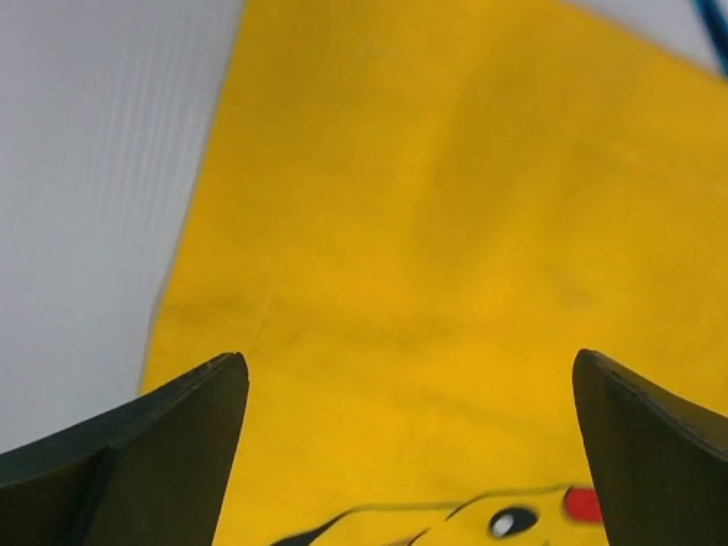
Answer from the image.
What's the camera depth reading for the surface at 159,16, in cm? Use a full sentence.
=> The z-distance from the camera to the surface at 159,16 is 22.5 centimetres.
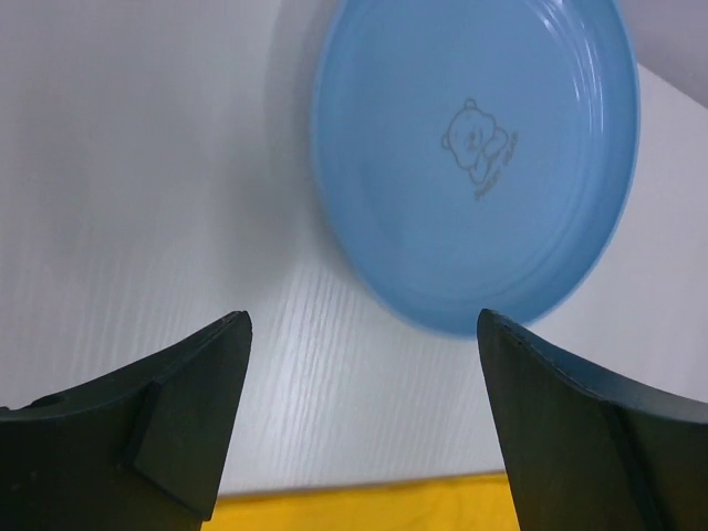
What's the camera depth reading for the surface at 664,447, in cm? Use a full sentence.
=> The z-distance from the camera to the surface at 664,447 is 5.6 centimetres.
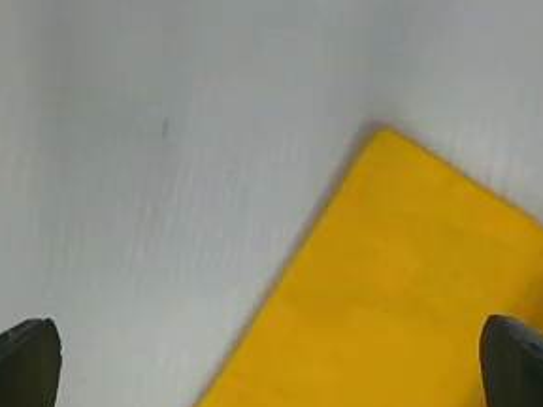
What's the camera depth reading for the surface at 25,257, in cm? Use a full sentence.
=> The z-distance from the camera to the surface at 25,257 is 29.3 centimetres.
